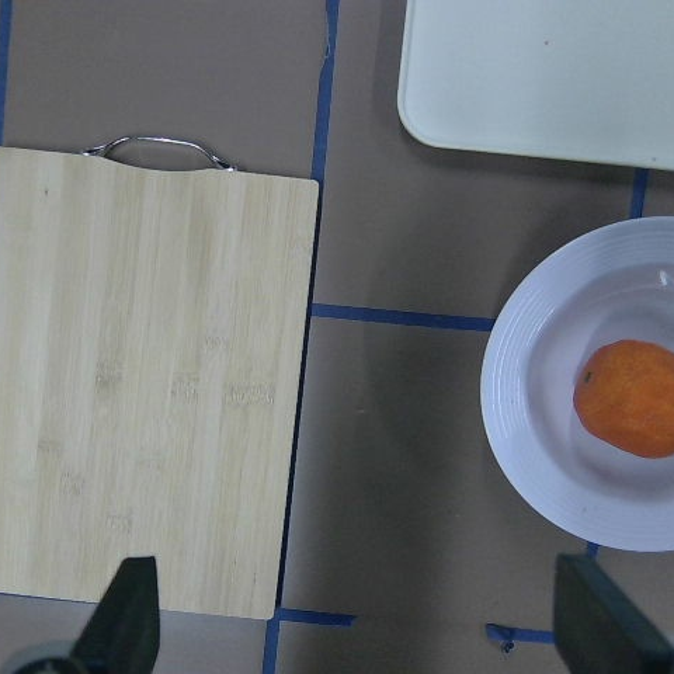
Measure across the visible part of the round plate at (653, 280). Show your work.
Real span ≈ 23.9 cm
Opposite edges: (613, 225), (613, 546)
Span in pixels = 546 − 225 = 321 px
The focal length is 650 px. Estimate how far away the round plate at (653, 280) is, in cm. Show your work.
Depth = focal length × real span / span in pixels = 650 × 23.9 / 321 = 48.4 cm
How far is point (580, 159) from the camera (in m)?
0.483
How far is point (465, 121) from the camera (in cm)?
48.3
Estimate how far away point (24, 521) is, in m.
0.496
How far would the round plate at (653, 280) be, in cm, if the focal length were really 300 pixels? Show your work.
Depth = focal length × real span / span in pixels = 300 × 23.9 / 321 = 22.3 cm
